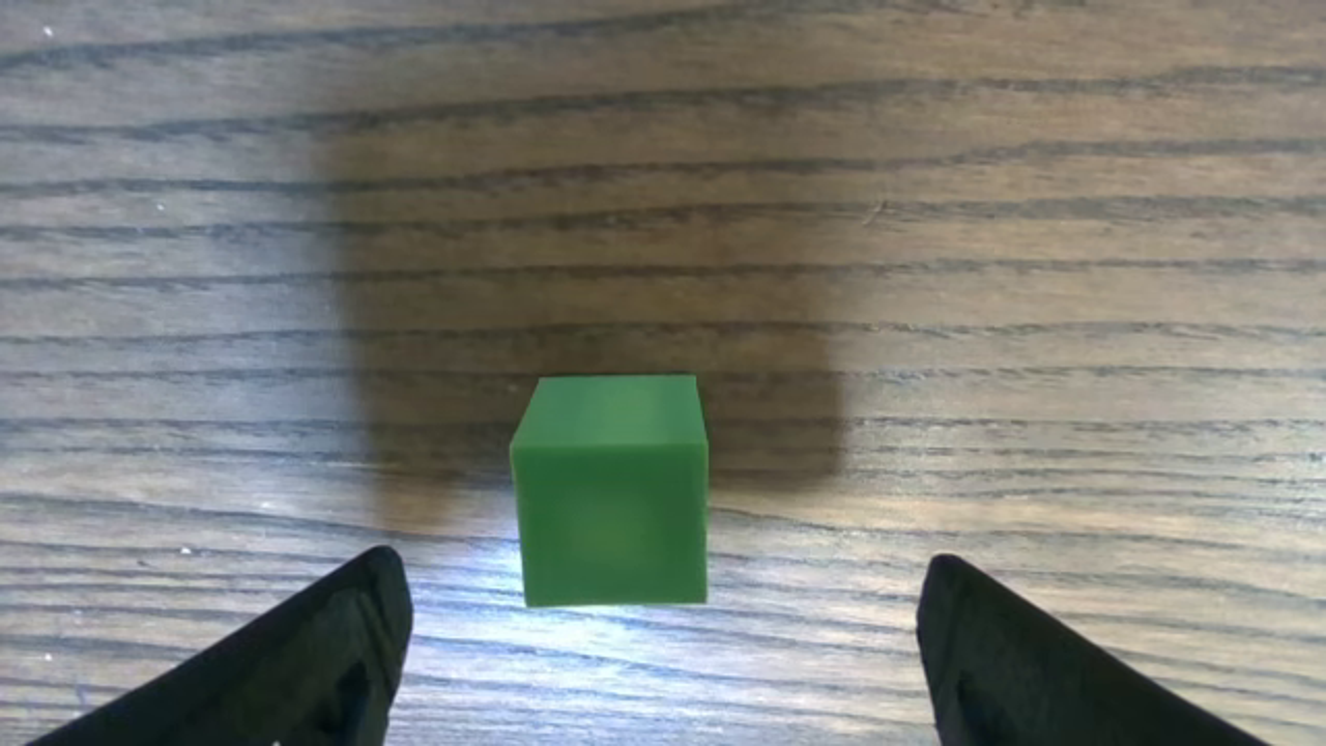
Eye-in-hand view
Input: Could you tell me whether the green cube located at (612, 492) would fit into a gap 40 millimetres wide?
Output: Yes.
Input: Tell me the distance between the camera and the green cube located at (612, 492). Answer in a sentence.
Output: The camera is separated from the green cube located at (612, 492) by 90 millimetres.
